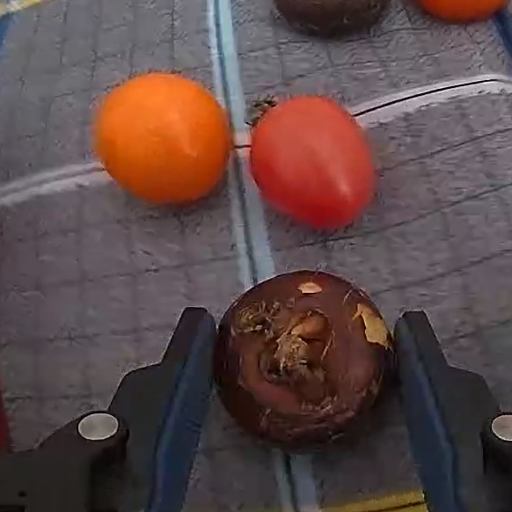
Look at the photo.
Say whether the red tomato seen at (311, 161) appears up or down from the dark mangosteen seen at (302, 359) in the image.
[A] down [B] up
[B]
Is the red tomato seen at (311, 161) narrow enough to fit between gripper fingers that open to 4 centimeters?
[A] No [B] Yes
[B]
